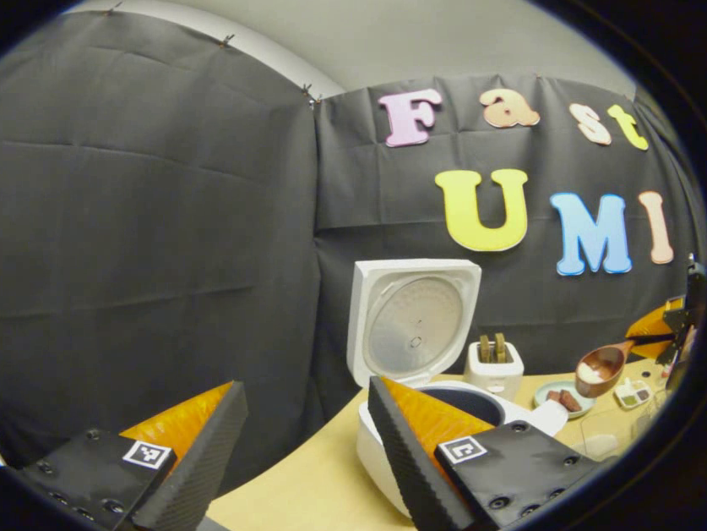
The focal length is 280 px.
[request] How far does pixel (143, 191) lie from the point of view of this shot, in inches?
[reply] 19.6 inches
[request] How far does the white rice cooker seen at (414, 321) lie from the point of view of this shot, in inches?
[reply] 18.4 inches
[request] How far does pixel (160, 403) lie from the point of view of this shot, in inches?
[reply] 19.4 inches
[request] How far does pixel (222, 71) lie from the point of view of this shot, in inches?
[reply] 27.3 inches
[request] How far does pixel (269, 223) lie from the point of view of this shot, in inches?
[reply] 36.8 inches
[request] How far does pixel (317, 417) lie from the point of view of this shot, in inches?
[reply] 43.5 inches
